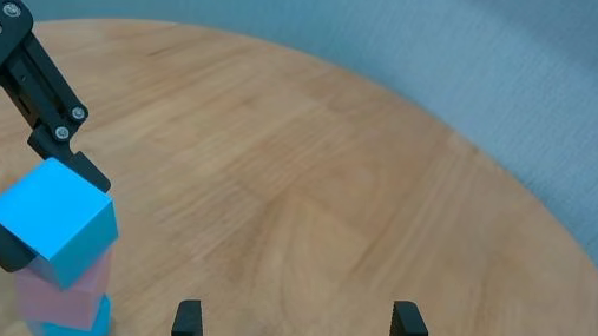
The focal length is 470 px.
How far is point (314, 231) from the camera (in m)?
0.332
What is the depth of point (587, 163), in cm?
43.0
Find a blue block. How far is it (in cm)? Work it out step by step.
Location: (52, 209)
Edges: (25, 176), (93, 261)
Size in pixels = sqrt((93 - 25)**2 + (261 - 176)**2) = 109 px
Physical size ~ 4.0 cm
Depth = focal length * physical size / size in pixels = 470 * 4.0 / 109 = 17.2 cm
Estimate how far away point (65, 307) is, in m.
0.187
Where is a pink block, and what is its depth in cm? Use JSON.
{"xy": [71, 307], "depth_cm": 18.7}
